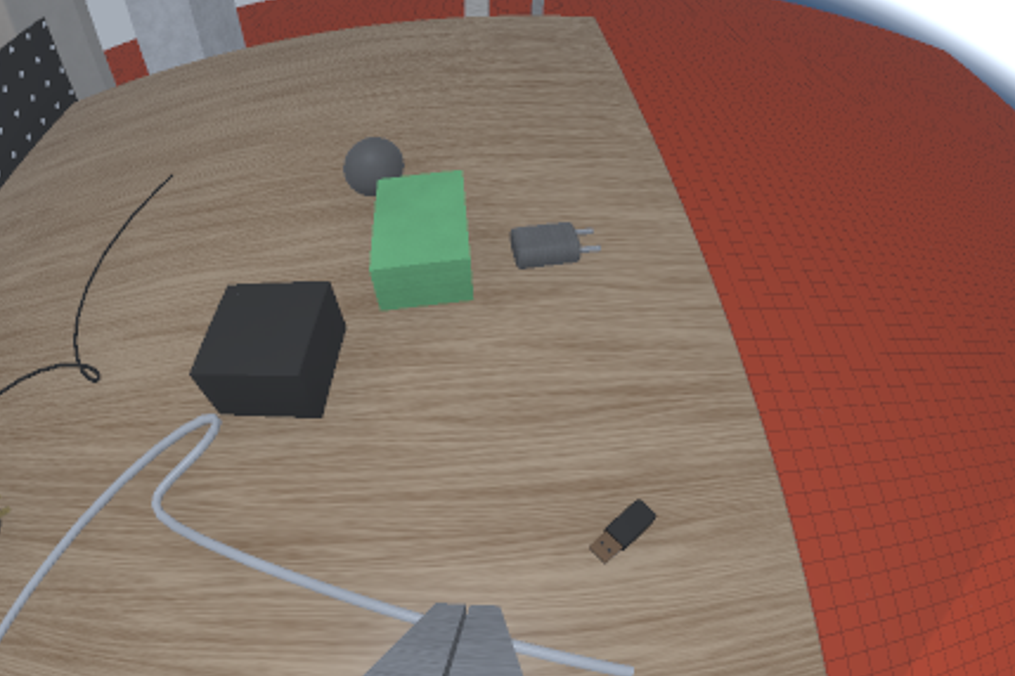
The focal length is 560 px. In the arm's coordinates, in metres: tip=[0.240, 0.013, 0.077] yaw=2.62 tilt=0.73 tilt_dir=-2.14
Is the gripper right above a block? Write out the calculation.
Block: pixel (419, 242)
Where the gripper would land if it went straight down: (497, 668)
Gap right in the picture ≈ -0.062 m
Gap up in the picture ≈ 0.241 m
Picture right, in the arm's axes = (cos(yaw), sin(yaw)) = (cos(2.62), sin(2.62)) = (-0.867, 0.498)
Picture up, in the arm's axes = (-sin(yaw), cos(yaw)) = (-0.498, -0.867)
Move = gap right × picture right + gap up × picture up = -0.062 × (-0.867, 0.498) + 0.241 × (-0.498, -0.867) = (-0.066, -0.240) m
Target = tip + move = (0.240, 0.013) + (-0.066, -0.240) = (0.174, -0.227) m
Distance to move = √((-0.066)² + (-0.240)²) = 0.249 m
Lined up (within 0.02 m)? 0.249 ≥ 0.02, so no
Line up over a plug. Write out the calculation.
Plug: pixel (623, 530)
Where the gripper would land if it went straight down: (497, 668)
Gap right in the picture ≈ 0.061 m
Gap up in the picture ≈ 0.068 m
Picture right, in the arm's axes = (cos(yaw), sin(yaw)) = (cos(2.62), sin(2.62)) = (-0.867, 0.498)
Picture up, in the arm's axes = (-sin(yaw), cos(yaw)) = (-0.498, -0.867)
Move = gap right × picture right + gap up × picture up = 0.061 × (-0.867, 0.498) + 0.068 × (-0.498, -0.867) = (-0.087, -0.029) m
Target = tip + move = (0.240, 0.013) + (-0.087, -0.029) = (0.153, -0.016) m
Distance to move = √((-0.087)² + (-0.029)²) = 0.092 m
Lined up already (within 0.02 m)? 0.092 ≥ 0.02, so no
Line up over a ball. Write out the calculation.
Ball: pixel (372, 164)
Where the gripper would land if it went straight down: (497, 668)
Gap right in the picture ≈ -0.116 m
Gap up in the picture ≈ 0.331 m
Picture right, in the arm's axes = (cos(yaw), sin(yaw)) = (cos(2.62), sin(2.62)) = (-0.867, 0.498)
Picture up, in the arm's axes = (-sin(yaw), cos(yaw)) = (-0.498, -0.867)
Move = gap right × picture right + gap up × picture up = -0.116 × (-0.867, 0.498) + 0.331 × (-0.498, -0.867) = (-0.064, -0.345) m
Target = tip + move = (0.240, 0.013) + (-0.064, -0.345) = (0.176, -0.332) m
Distance to move = √((-0.064)² + (-0.345)²) = 0.351 m
Lined up already (within 0.02 m)? 0.351 ≥ 0.02, so no
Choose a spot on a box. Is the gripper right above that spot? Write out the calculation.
Box: pixel (270, 351)
Where the gripper would land if it went straight down: (497, 668)
Gap right in the picture ≈ -0.131 m
Gap up in the picture ≈ 0.147 m
Picture right, in the arm's axes = (cos(yaw), sin(yaw)) = (cos(2.62), sin(2.62)) = (-0.867, 0.498)
Picture up, in the arm's axes = (-sin(yaw), cos(yaw)) = (-0.498, -0.867)
Move = gap right × picture right + gap up × picture up = -0.131 × (-0.867, 0.498) + 0.147 × (-0.498, -0.867) = (0.040, -0.193) m
Target = tip + move = (0.240, 0.013) + (0.040, -0.193) = (0.280, -0.180) m
Distance to move = √(0.040² + (-0.193)²) = 0.197 m
Lined up (within 0.02 m)? 0.197 ≥ 0.02, so no
